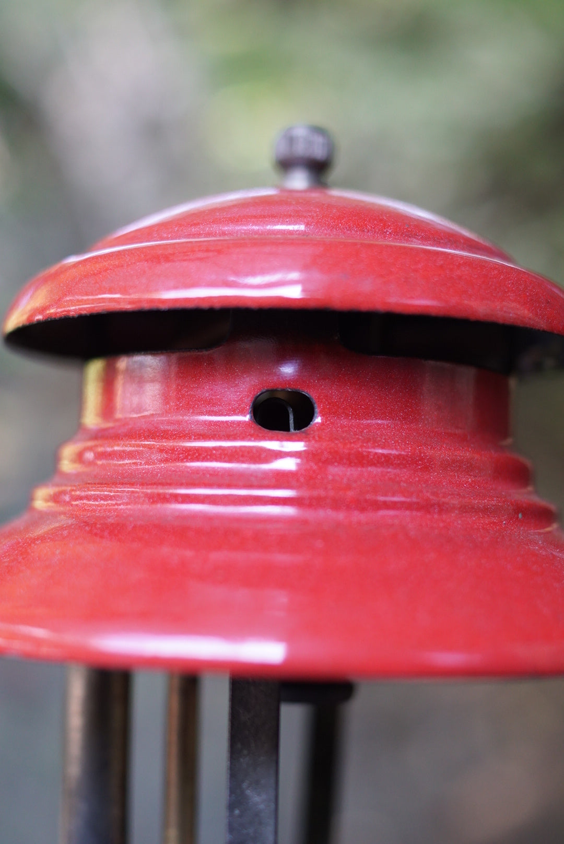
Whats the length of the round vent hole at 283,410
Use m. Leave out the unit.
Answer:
0.013
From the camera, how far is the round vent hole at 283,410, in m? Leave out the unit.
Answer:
0.248
